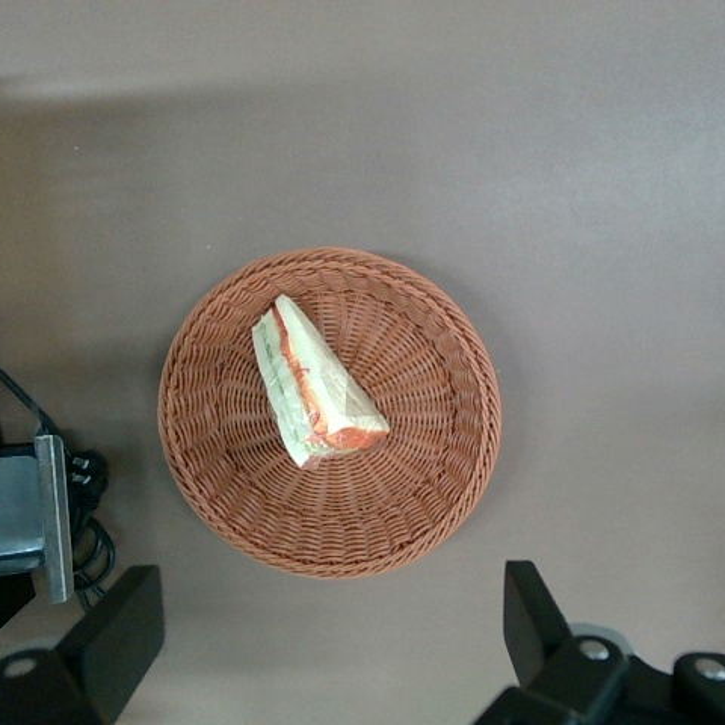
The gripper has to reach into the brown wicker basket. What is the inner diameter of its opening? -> Approximately 27.4 cm.
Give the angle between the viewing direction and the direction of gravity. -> Approximately 12°.
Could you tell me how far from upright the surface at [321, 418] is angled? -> Approximately 52°.
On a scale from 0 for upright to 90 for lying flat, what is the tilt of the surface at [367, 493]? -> Approximately 86°.
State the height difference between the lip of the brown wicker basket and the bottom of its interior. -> Approximately 4.3 cm.
